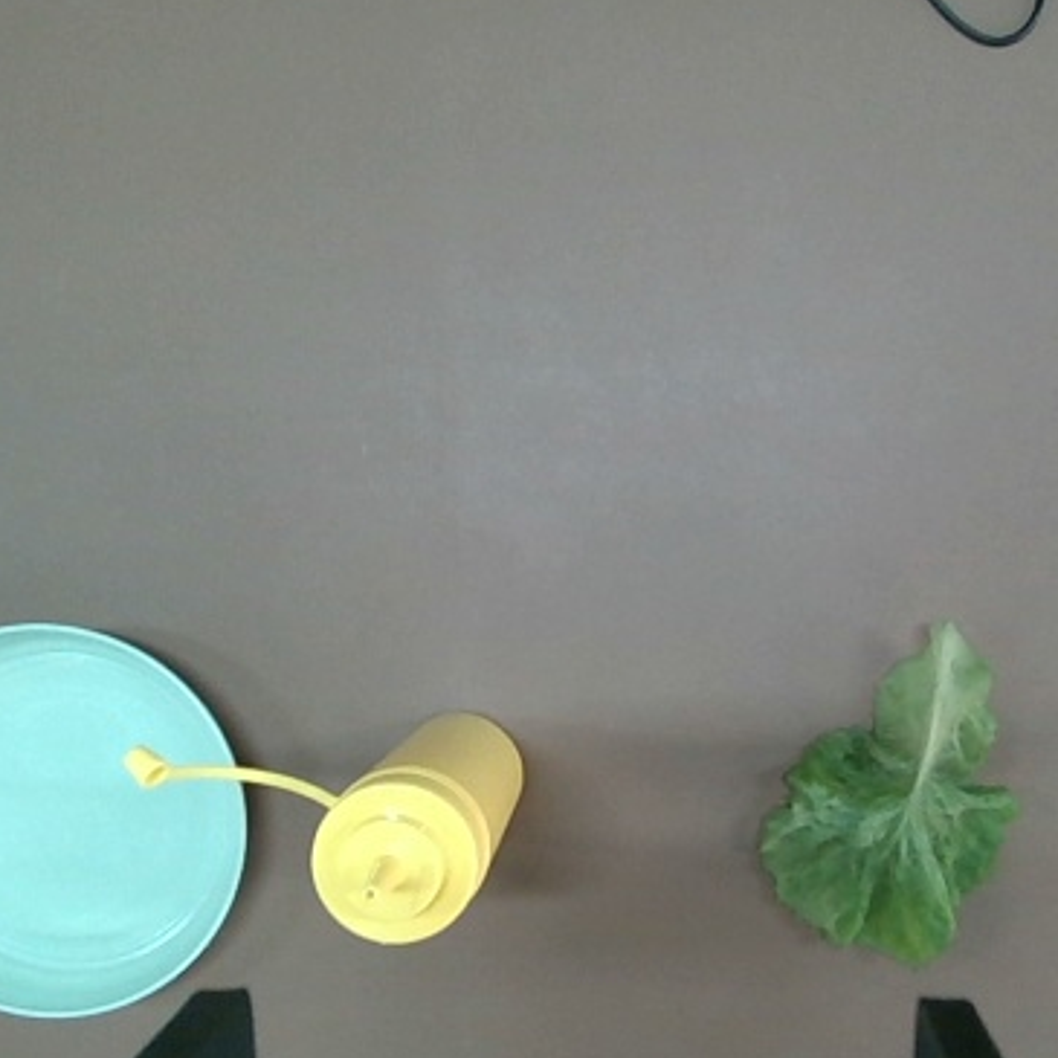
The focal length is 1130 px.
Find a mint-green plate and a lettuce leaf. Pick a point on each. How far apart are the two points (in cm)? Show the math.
Mint-green plate: pixel (42, 885), depth: about 57.2 cm
Lettuce leaf: pixel (879, 842), depth: about 55.8 cm
Offset in the image plane: about 42.8 cm
Depth offset = 57.2 - 55.8 = 1.4 cm
Total distance = sqrt(offset in the image plane^2 + depth offset^2) = sqrt(42.8^2 + 1.4^2) = 42.8 cm
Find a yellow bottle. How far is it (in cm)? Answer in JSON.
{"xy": [410, 842], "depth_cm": 40.8}
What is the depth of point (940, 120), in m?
0.552
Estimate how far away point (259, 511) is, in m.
0.565
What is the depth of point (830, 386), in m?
0.560
